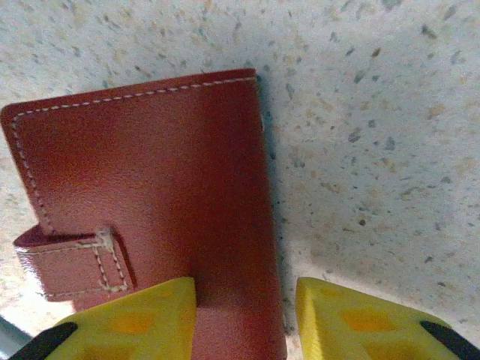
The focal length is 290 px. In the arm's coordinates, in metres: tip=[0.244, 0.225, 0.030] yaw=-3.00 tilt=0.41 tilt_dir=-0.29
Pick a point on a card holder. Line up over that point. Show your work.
Card holder: at (150, 172)
Where the gripper would land: (247, 289)
Error right in the image ≈ -0.026 m
Error up in the image ≈ 0.039 m
Image right, in the arm's axes = (cos(yaw), sin(yaw)) = (cos(-3.00), sin(-3.00)) = (-0.990, -0.141)
Image up, in the arm's axes = (-sin(yaw), cos(yaw)) = (0.141, -0.990)
Move = error right × image right + error up × image up = -0.026 × (-0.990, -0.141) + 0.039 × (0.141, -0.990) = (0.031, -0.035) m
New position = tip + move = (0.244, 0.225) + (0.031, -0.035) = (0.275, 0.190) m
Distance to move = √(0.031² + (-0.035)²) = 0.047 m
Already lined up (within 0.02 m)? 0.047 ≥ 0.02, so no
